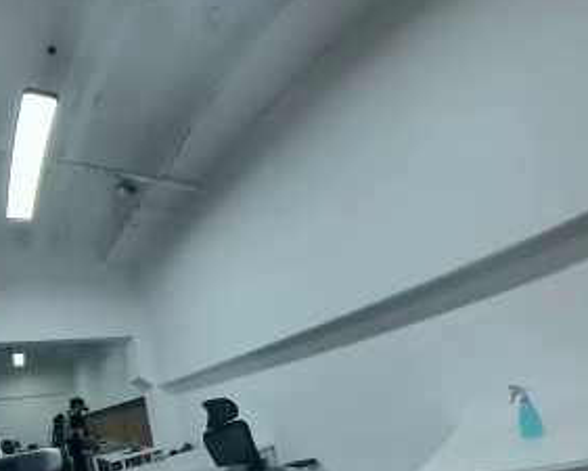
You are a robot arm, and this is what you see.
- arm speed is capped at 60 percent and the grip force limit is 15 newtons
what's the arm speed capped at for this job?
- 60 percent
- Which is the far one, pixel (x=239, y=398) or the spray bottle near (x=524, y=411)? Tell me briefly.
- The more distant is pixel (x=239, y=398).
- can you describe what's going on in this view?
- it's a tilted view of a white room with a high ceiling and a bright light fixture. a teal spray bottle sits at the lower right and a dark office chair is near the bottom middle. in the background on the left, someone in dark clothes is standing by a table.
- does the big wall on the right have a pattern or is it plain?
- plain white, with a ledge running along it
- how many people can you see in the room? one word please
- one
